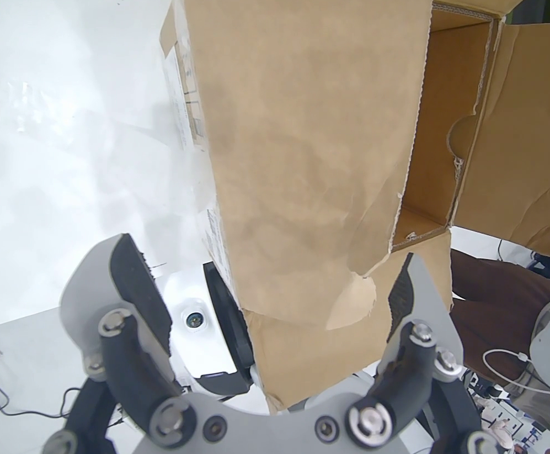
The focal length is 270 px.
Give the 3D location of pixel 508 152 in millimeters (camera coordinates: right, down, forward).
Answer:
(255, -82, 280)

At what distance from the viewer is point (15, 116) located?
0.24 meters

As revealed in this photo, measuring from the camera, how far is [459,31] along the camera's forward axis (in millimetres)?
277

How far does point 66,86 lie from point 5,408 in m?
1.38

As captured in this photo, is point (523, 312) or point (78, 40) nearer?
point (78, 40)

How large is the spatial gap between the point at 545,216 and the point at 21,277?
58.1 centimetres

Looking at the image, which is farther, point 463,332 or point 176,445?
point 463,332

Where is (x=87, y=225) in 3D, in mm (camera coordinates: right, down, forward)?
(-218, -2, 298)

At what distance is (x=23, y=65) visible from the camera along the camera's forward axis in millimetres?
227

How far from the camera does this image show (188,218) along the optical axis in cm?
35.5

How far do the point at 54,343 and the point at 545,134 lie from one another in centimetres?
140.9

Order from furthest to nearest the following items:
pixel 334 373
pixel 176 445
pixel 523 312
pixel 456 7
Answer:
pixel 523 312
pixel 334 373
pixel 456 7
pixel 176 445

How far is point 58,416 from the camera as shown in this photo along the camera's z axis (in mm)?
998

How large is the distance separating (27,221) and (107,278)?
27.6 cm

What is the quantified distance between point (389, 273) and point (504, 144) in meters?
0.19

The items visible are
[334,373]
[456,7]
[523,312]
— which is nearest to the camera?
[456,7]

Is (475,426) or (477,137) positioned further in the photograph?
(477,137)

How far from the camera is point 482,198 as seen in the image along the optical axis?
1.021ft

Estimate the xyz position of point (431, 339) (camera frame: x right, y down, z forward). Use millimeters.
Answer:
(51, 37, 82)

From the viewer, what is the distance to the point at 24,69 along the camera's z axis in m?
0.23

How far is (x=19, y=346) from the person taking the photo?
0.87 m

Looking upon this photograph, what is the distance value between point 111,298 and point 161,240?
0.28 meters

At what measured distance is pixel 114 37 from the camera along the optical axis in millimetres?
253
